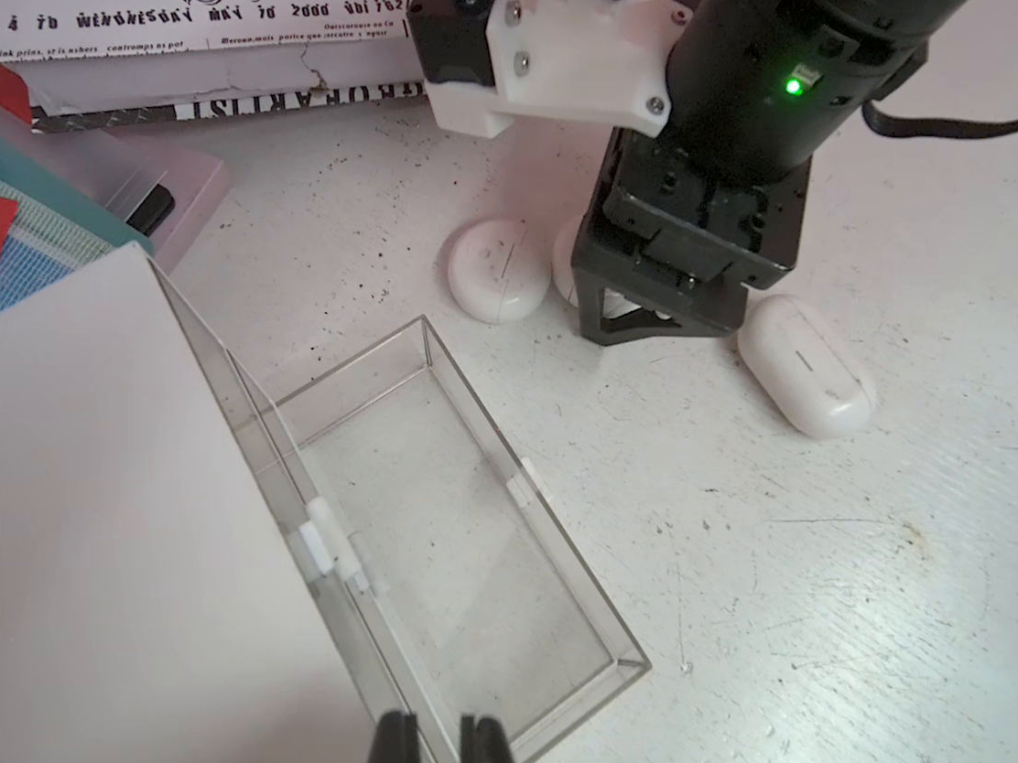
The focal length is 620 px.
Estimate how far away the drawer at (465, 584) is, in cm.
25.5
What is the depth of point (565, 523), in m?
0.268
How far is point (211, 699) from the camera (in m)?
0.113
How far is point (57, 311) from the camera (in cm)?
13.8
